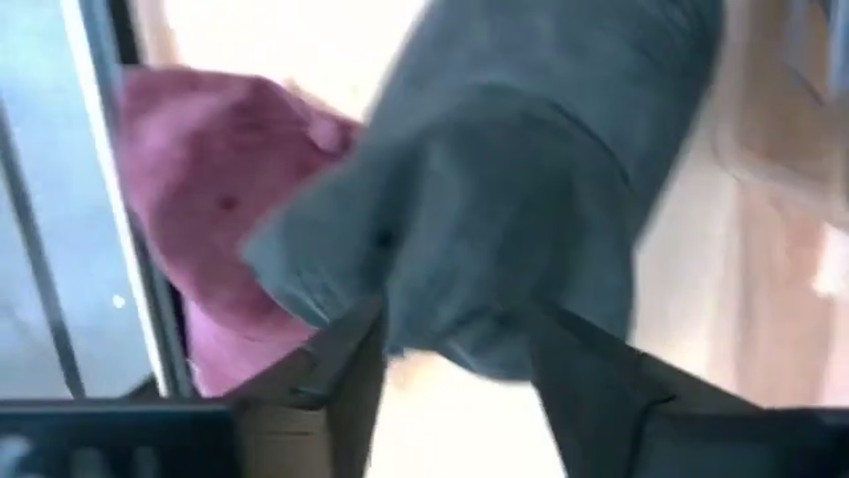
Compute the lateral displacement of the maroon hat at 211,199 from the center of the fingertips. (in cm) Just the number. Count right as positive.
-12.3
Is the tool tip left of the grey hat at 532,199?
Yep.
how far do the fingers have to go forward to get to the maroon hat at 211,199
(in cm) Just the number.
12.0
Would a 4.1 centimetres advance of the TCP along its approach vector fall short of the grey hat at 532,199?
Yep.
